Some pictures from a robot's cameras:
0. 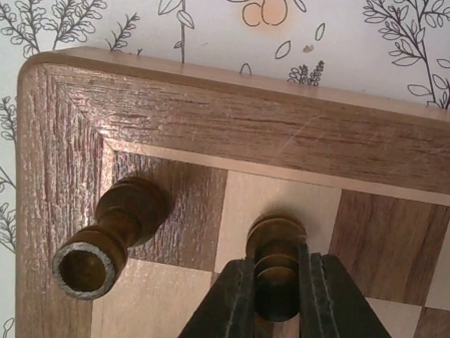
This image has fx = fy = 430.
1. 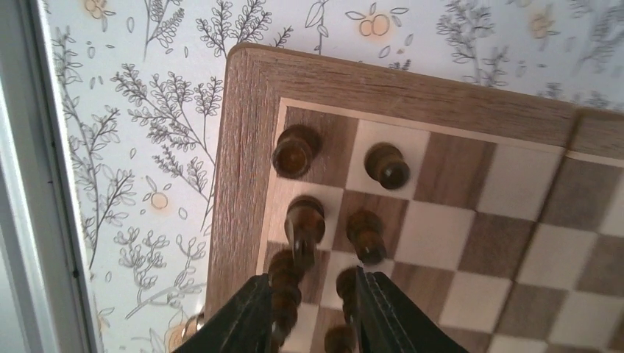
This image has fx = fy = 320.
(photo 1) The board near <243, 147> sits 7 centimetres from the gripper's fingertips.
